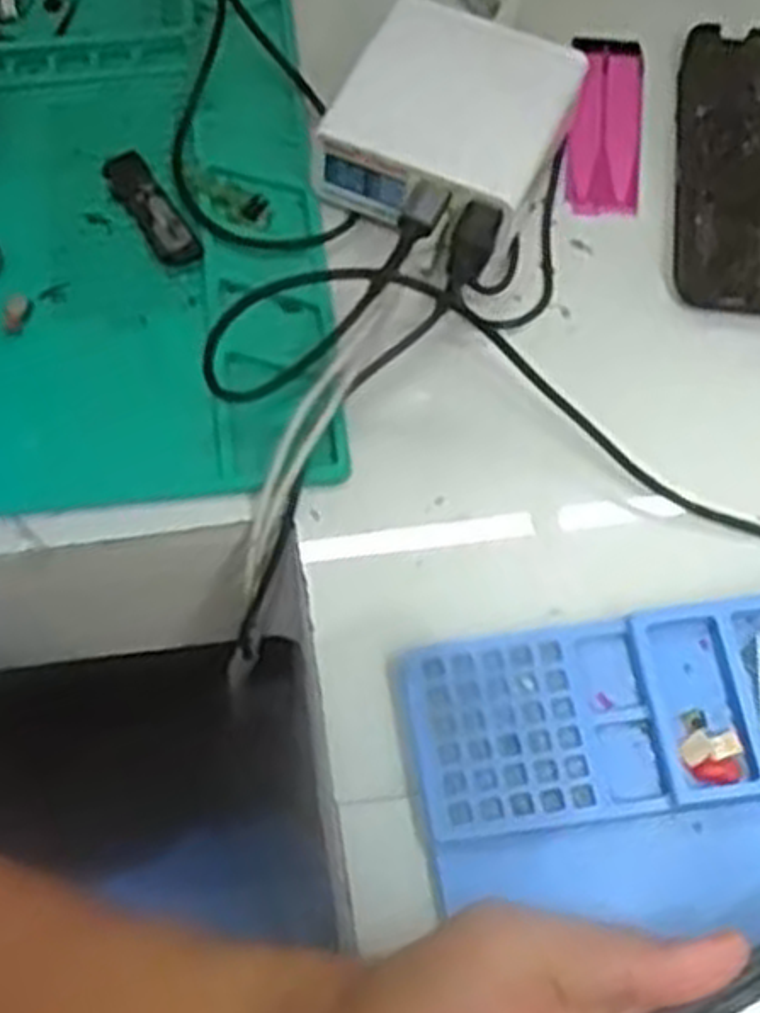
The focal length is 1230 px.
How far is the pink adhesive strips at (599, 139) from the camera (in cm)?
54.6
